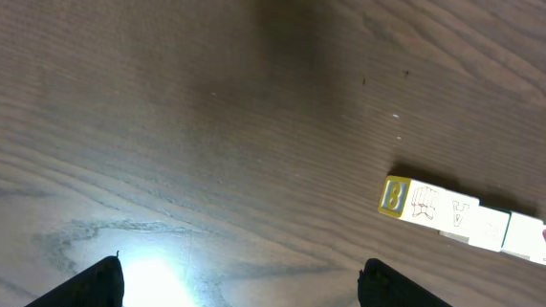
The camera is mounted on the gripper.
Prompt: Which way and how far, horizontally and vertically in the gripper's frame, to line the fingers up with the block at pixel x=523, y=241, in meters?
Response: 0.22 meters to the right; 0.09 meters down.

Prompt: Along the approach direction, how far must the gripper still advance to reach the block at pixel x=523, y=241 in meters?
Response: About 0.12 meters.

